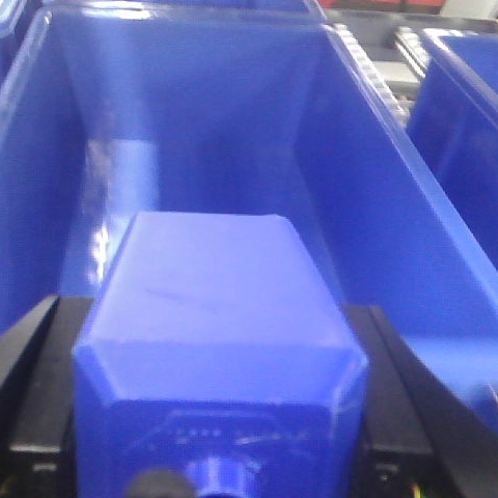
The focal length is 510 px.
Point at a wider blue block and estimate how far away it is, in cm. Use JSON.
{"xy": [222, 362], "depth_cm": 7.2}
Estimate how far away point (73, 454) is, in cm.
7.7
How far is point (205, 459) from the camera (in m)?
0.069
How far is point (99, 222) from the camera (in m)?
0.581
